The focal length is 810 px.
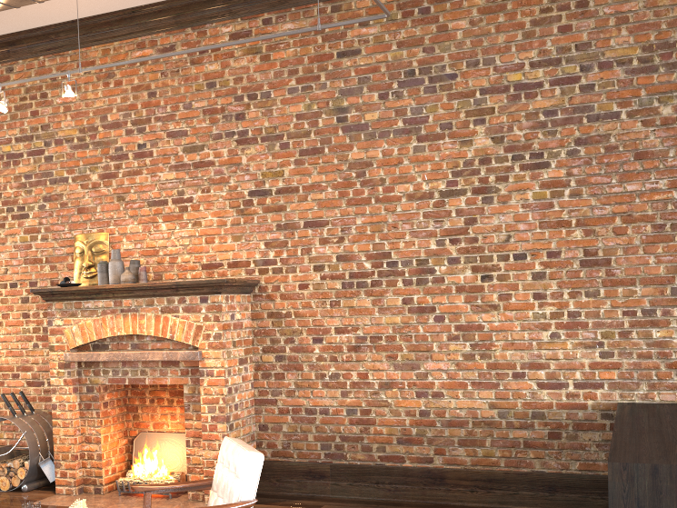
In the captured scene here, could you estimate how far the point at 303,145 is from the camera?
7.02m

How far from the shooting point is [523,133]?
640 centimetres

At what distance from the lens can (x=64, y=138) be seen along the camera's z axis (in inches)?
310

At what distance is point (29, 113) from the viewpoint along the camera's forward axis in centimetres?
805

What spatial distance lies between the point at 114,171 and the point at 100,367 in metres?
1.89

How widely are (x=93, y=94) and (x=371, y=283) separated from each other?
3330 mm

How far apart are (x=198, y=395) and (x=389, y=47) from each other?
3.29 metres

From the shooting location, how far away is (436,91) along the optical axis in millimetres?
6648

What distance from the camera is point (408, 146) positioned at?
6.71 meters

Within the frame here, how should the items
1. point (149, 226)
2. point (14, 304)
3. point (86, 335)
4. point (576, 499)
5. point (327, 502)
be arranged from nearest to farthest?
point (576, 499), point (327, 502), point (86, 335), point (149, 226), point (14, 304)

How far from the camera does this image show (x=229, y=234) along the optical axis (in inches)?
284

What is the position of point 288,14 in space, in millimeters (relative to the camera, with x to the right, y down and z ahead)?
(-434, -2037, 7128)

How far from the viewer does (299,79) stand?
706cm

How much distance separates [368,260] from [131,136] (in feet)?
8.60

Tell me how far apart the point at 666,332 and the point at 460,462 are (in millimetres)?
1841

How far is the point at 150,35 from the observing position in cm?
760

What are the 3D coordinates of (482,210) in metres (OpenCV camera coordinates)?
(1.13, -0.34, 6.48)

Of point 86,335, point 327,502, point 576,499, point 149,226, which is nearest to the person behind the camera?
point 576,499

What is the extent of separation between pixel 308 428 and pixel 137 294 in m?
1.87

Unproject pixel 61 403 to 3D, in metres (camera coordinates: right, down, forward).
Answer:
(-2.52, 1.35, 7.13)

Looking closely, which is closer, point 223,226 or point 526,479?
point 526,479

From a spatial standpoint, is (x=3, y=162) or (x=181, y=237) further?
(x=3, y=162)
